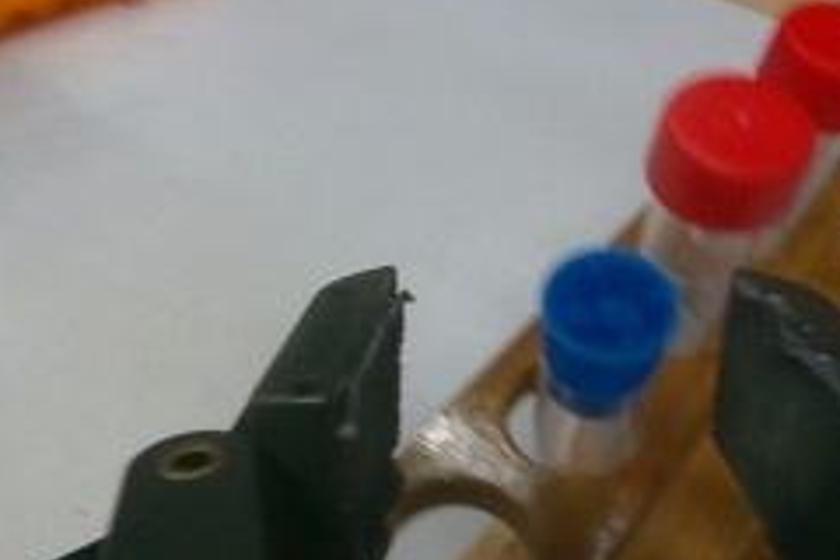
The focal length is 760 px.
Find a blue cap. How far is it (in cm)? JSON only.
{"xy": [607, 292], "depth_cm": 9.2}
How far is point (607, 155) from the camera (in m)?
0.306
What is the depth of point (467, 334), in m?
0.242
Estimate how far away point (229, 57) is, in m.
0.350
